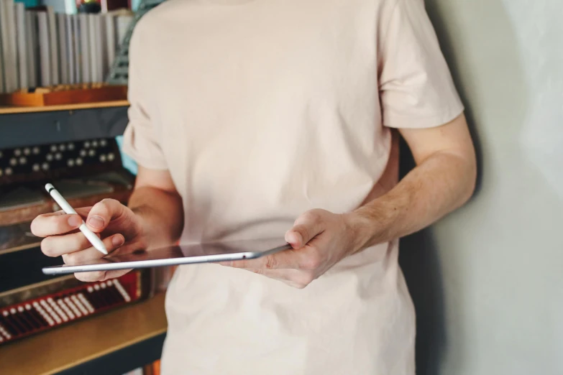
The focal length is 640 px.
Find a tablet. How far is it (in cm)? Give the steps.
Location: (176, 256)
Endpoints: (42, 269), (290, 246)
Size in pixels = √((290 − 42)² + (269 − 246)²) = 249 px
Physical size ≈ 25.0 cm
Distance = focal length × physical size ÷ size in pixels = 640 × 25.0 ÷ 249 = 64.3 cm
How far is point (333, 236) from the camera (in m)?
0.665
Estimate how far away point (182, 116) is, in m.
0.845
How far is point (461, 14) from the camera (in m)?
0.815
